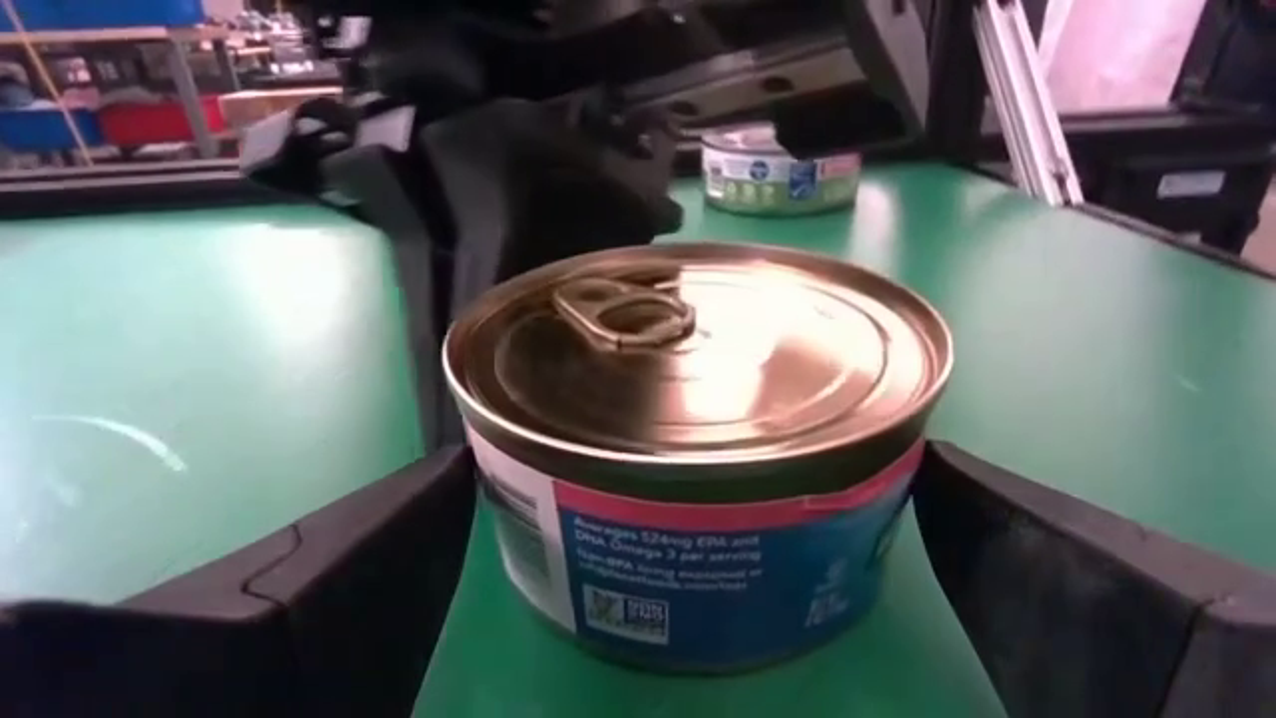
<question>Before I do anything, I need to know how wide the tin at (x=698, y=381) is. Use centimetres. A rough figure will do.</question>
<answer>6 centimetres</answer>
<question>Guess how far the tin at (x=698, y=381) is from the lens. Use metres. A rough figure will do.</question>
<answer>0.10 metres</answer>
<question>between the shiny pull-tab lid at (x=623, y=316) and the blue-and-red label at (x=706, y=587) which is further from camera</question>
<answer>the shiny pull-tab lid</answer>
